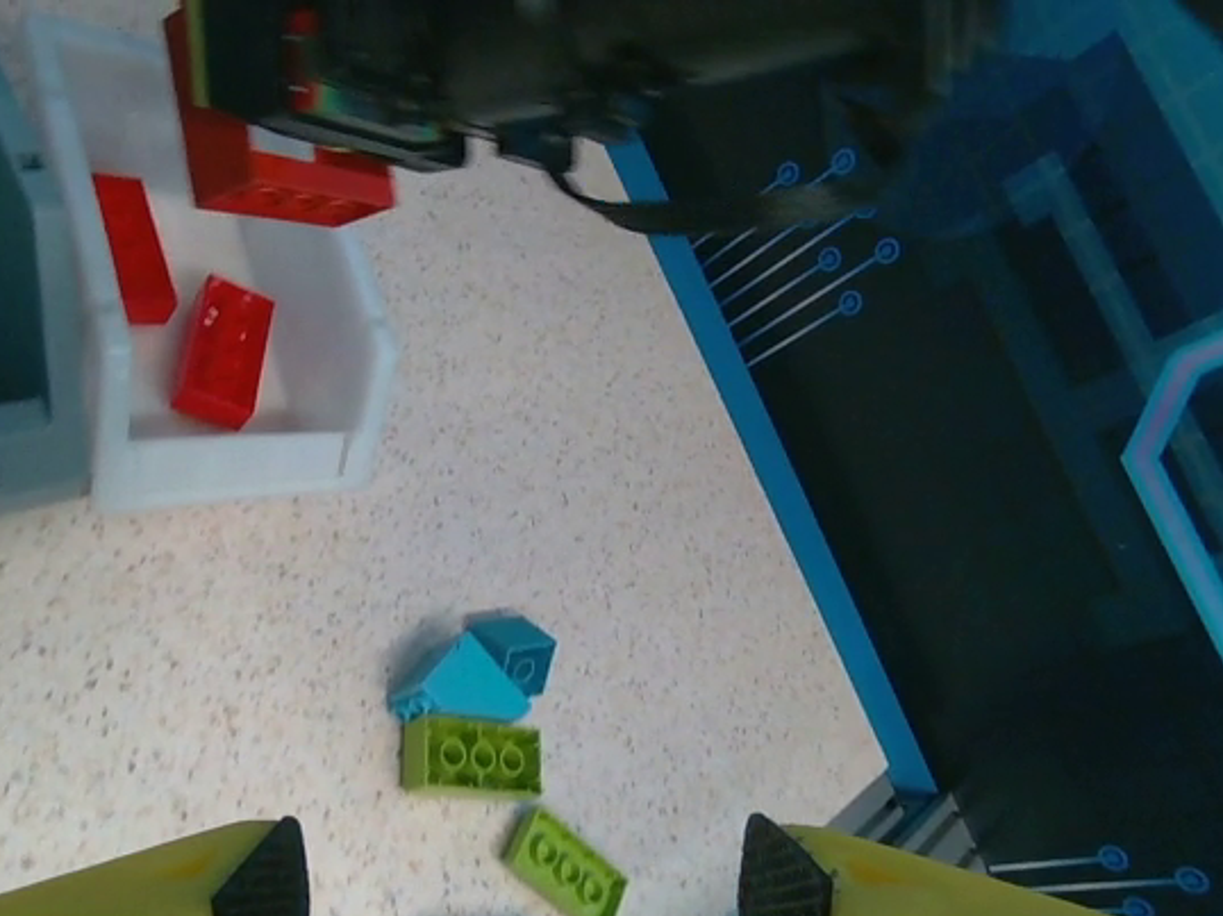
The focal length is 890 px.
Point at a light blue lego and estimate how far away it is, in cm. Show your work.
Position in the image: (510, 637)
Edges: (492, 619), (546, 674)
Apparent size = √((546 − 492)² + (674 − 619)²) = 77 px
True size ≈ 3.9 cm
Distance from the camera = focal length × true size / apparent size = 890 × 3.9 / 77 = 45.1 cm
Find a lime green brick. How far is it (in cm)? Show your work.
Position in the image: (546, 853)
Edges: (548, 898), (590, 847)
Apparent size = √((590 − 548)² + (898 − 847)²) = 66 px
True size ≈ 3.3 cm
Distance from the camera = focal length × true size / apparent size = 890 × 3.3 / 66 = 44.5 cm
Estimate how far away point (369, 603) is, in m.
0.42
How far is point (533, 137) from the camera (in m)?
0.22
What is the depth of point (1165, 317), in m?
0.52
